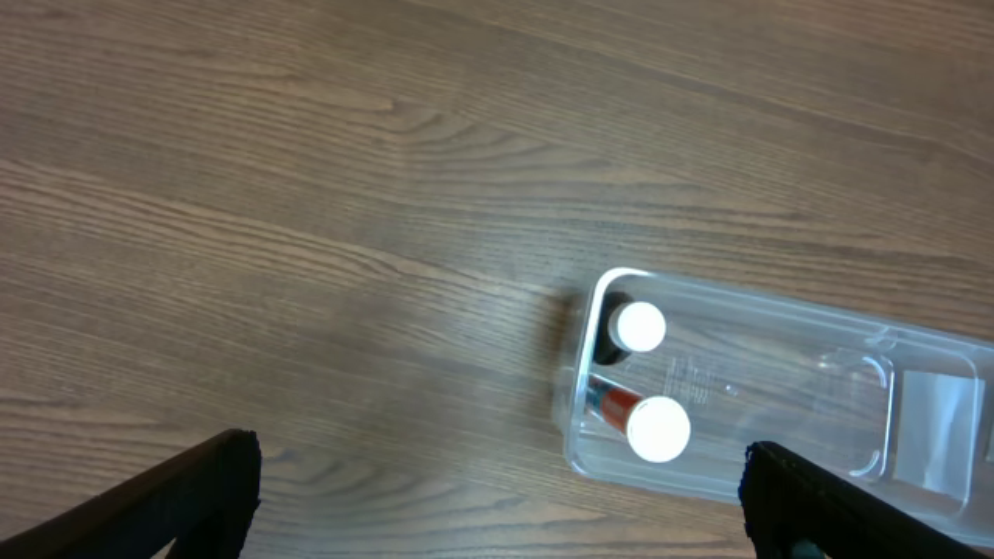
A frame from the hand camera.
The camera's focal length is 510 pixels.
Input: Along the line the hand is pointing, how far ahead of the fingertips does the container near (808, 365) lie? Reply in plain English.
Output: 29 cm more.
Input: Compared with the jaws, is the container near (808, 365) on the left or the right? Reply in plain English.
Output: Easy: right.
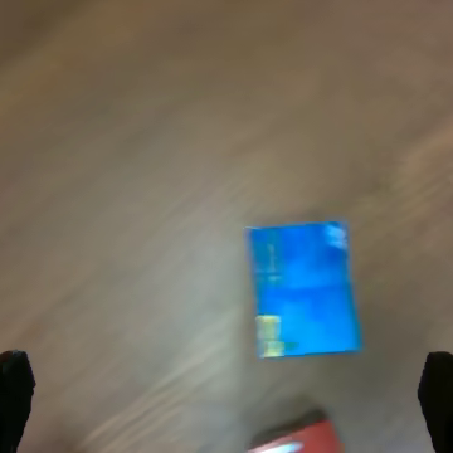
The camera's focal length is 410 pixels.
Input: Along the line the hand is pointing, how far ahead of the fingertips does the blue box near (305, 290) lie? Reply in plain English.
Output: 23 cm more.
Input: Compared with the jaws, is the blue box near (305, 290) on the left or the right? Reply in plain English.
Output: Easy: right.
